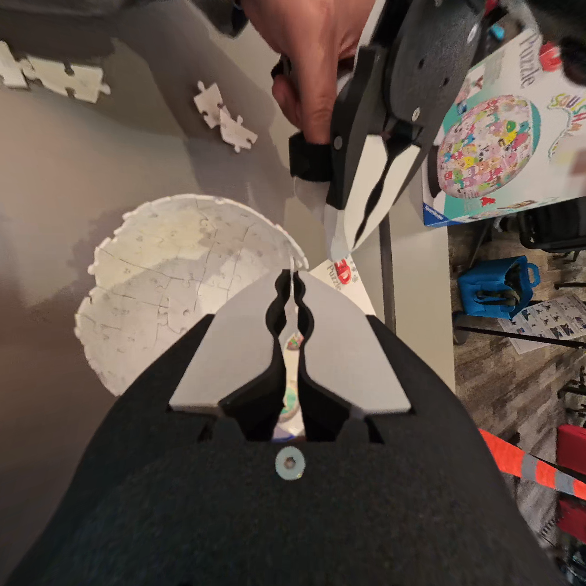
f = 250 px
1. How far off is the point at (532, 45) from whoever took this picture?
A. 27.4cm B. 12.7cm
A. 27.4cm
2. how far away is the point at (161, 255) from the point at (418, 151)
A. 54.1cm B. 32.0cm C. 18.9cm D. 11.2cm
C. 18.9cm
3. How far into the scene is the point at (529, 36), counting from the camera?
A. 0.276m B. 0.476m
A. 0.276m
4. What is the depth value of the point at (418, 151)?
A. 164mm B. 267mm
A. 164mm
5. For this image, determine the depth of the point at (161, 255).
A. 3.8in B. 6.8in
B. 6.8in
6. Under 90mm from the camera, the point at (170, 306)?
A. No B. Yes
A. No
